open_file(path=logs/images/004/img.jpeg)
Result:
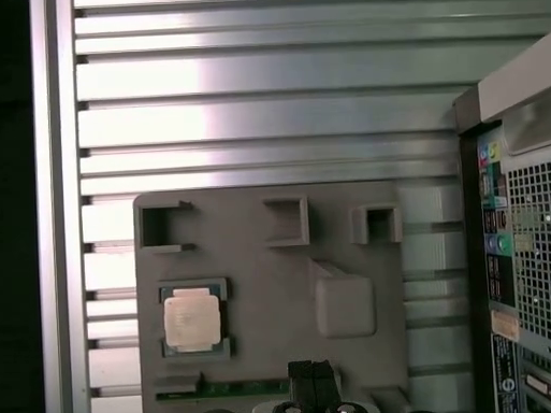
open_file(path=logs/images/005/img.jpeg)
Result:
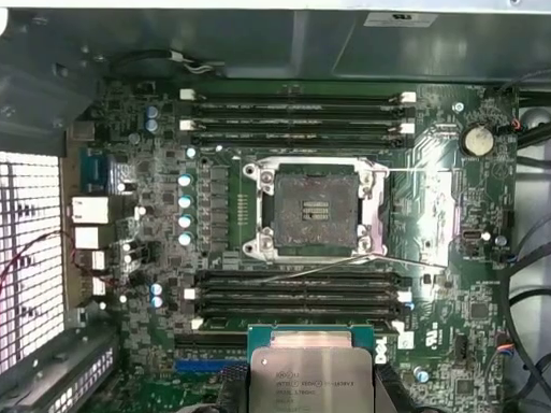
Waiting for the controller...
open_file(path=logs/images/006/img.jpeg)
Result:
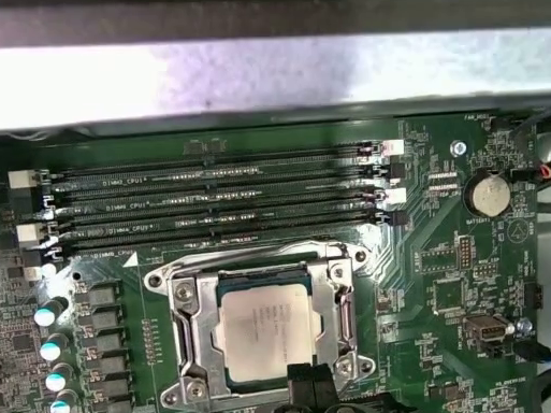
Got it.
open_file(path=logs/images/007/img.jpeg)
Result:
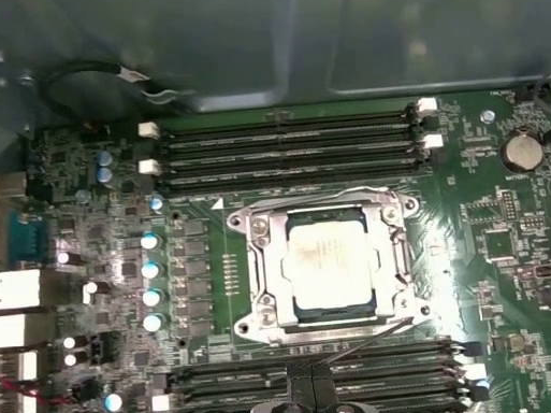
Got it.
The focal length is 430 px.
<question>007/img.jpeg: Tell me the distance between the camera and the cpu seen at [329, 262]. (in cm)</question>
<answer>21.6 cm from the camera.</answer>
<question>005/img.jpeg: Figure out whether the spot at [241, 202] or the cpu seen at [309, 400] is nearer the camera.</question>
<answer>Should be the cpu seen at [309, 400].</answer>
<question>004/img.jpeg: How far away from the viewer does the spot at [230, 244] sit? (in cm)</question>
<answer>About 35.0 cm from the camera.</answer>
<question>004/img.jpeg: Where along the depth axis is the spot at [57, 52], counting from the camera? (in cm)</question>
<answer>I'd say 36.5 cm.</answer>
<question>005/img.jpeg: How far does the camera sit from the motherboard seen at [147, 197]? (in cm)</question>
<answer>Depth: 30.4 cm.</answer>
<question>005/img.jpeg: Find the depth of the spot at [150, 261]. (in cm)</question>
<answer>Maybe 30.5 cm.</answer>
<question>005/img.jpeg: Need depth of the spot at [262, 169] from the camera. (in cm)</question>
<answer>Maybe 29.7 cm.</answer>
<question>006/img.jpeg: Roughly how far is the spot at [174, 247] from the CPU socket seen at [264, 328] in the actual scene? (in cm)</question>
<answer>Roughly 5.3 cm.</answer>
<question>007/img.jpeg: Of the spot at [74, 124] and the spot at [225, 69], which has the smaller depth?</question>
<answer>the spot at [225, 69]</answer>
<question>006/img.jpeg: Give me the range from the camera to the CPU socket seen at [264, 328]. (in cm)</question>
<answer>The depth is 18.9 cm.</answer>
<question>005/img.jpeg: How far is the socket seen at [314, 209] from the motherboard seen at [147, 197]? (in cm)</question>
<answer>About 11.8 cm.</answer>
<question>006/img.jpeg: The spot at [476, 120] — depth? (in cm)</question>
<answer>Roughly 20.2 cm from the viewpoint.</answer>
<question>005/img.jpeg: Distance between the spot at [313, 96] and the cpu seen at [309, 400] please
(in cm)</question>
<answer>approx 20.6 cm</answer>
